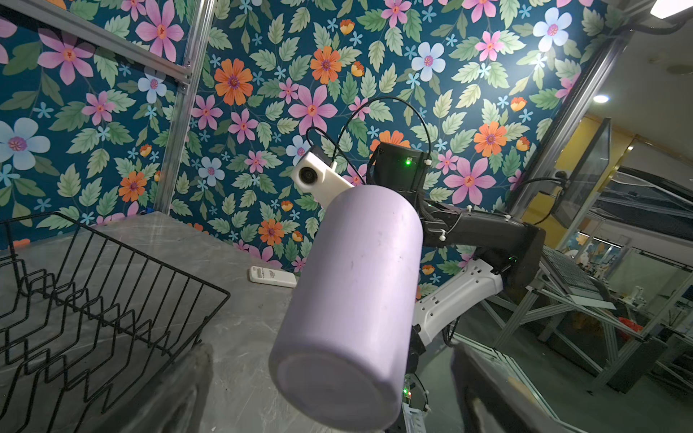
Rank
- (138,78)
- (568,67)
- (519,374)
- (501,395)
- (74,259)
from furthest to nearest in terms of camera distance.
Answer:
(519,374), (568,67), (138,78), (74,259), (501,395)

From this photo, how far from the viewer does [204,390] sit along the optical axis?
0.085m

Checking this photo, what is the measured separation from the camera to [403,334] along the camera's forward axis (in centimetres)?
13.3

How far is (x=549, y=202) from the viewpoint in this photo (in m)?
0.675

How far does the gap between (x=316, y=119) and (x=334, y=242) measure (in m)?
0.634

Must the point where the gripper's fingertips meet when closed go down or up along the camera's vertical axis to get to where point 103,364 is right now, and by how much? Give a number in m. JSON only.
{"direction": "down", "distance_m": 0.147}

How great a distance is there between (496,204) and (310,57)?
2.209ft

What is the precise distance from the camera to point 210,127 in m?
0.755

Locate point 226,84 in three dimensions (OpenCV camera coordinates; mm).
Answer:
(-316, -376, 720)

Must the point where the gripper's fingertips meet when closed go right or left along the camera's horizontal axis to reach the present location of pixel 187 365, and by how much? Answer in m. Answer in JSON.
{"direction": "left", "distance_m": 0.046}

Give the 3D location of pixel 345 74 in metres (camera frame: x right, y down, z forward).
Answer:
(0.038, -0.382, 0.684)

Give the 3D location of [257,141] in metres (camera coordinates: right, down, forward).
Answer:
(-0.232, -0.226, 0.752)

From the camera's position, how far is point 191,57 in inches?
26.87

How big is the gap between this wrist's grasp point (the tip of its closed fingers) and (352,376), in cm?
3.5

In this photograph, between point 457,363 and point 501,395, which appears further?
point 457,363

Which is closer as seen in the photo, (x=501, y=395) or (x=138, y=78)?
(x=501, y=395)

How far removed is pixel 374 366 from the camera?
0.116 meters

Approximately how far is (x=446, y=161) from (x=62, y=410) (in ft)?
2.849

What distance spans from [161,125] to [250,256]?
0.439m

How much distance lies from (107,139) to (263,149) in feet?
1.204

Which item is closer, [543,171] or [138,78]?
[138,78]

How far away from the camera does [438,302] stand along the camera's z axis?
18.41 inches

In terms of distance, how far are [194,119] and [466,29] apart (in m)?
0.809

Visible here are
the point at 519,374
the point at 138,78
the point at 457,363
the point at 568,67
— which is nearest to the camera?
the point at 457,363

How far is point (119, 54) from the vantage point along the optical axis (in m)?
0.500

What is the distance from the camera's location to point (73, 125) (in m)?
0.498

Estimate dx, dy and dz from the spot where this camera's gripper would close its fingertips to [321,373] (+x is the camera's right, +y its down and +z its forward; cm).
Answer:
(-0.5, 2.4, 3.1)
